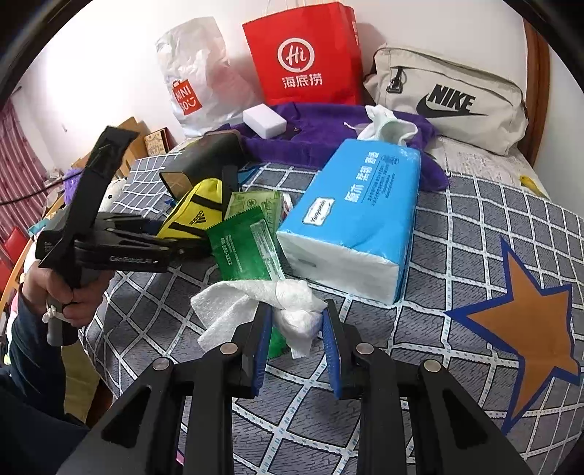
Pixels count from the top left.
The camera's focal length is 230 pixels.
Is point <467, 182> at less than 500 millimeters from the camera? Yes.
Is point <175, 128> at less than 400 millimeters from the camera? No.
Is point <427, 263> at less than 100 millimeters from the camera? No.
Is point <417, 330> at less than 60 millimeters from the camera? No.
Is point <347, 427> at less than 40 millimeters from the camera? No.
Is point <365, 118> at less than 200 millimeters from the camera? No.
